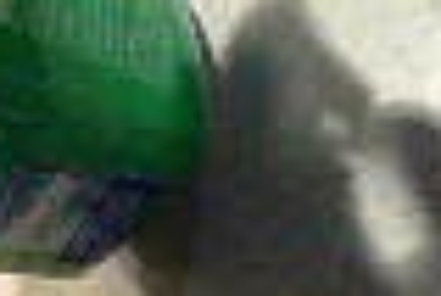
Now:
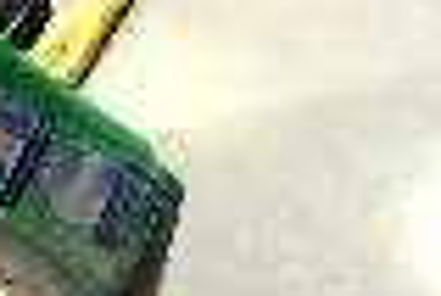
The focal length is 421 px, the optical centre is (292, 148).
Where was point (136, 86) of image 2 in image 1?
out of view
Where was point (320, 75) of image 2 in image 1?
out of view
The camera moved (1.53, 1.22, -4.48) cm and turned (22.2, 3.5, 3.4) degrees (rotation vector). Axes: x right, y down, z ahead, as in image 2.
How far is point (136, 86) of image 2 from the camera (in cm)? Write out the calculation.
Same point in image 1: out of view, so can't triangulate
Estimated depth ≈ 21.0 cm
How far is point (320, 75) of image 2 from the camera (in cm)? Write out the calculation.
Same point in image 1: out of view, so can't triangulate
Estimated depth ≈ 13.4 cm
